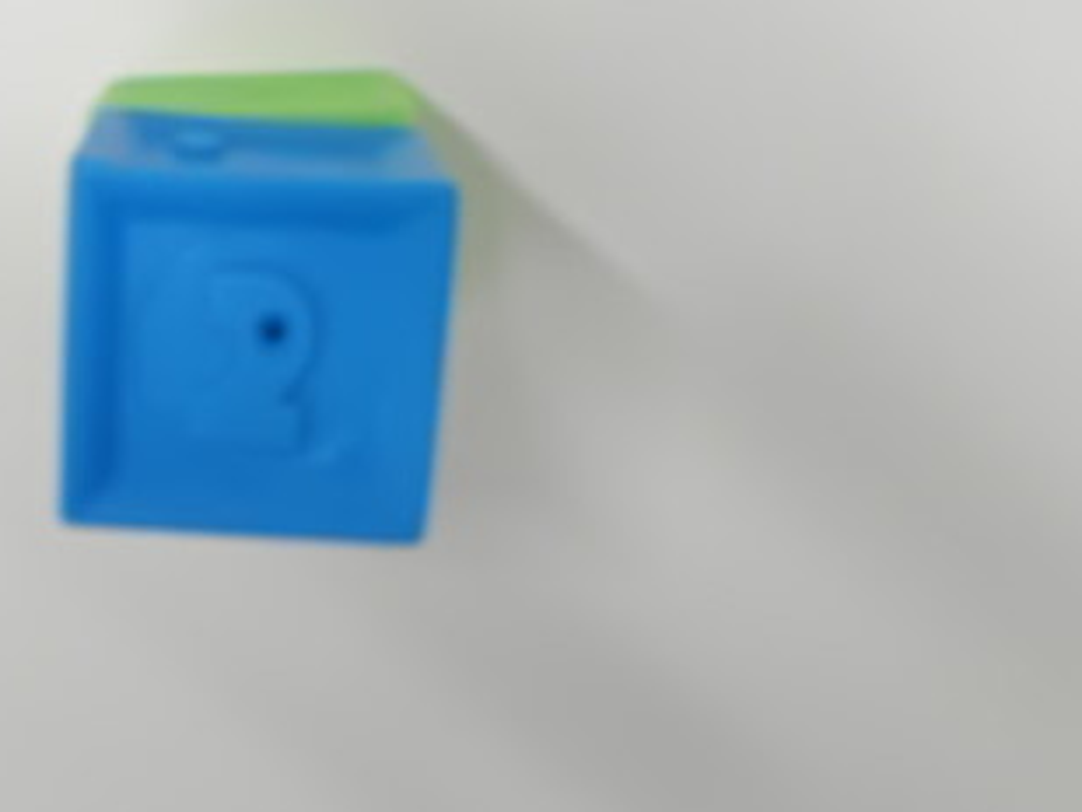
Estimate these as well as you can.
22 mm wide hole, the blue cube pass or not
(Y/N) N
How far back from the lens is the blue cube in millimeters? Leave out the unit. 239
